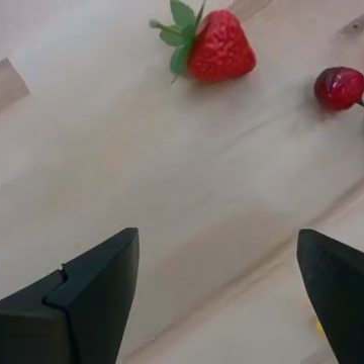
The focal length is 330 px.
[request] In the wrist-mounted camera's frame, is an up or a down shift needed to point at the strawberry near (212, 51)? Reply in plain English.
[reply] Up, as the camera sees it.
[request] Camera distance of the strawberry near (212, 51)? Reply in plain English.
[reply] It's roughly 14.6 centimetres from the lens.
